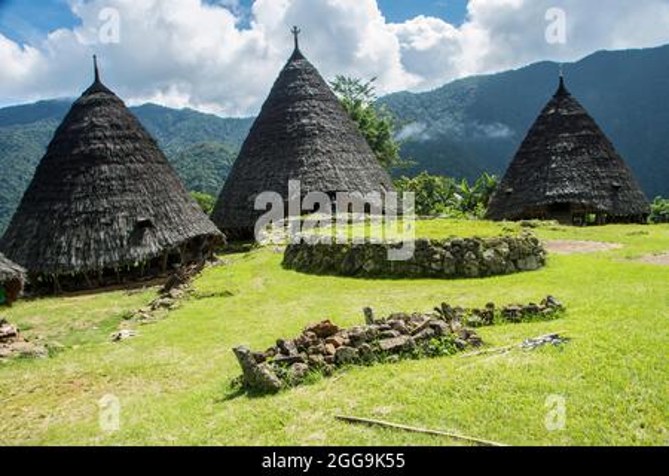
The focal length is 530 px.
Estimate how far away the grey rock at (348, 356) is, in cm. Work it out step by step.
Endpoints: (334, 355), (359, 355)
Real size ≈ 27.7 cm
Size in the image = 359 − 334 = 25 px
Distance from the camera = focal length × real size ÷ size in the image = 530 × 27.7 ÷ 25 = 587.2 cm
